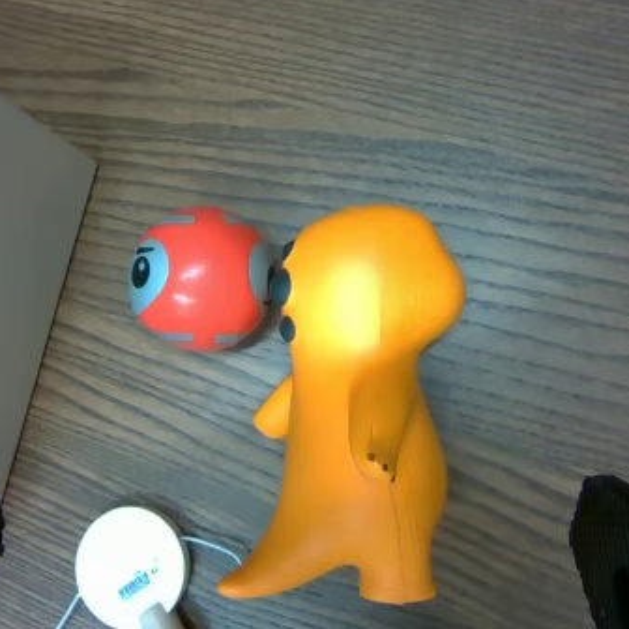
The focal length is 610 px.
Swiping the painted eye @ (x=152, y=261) away from the gripper: left or right, from the camera's view?
Answer: left
With pixel columns counted from the left edge, is the painted eye's column minus the centre column positive or negative?
Answer: negative
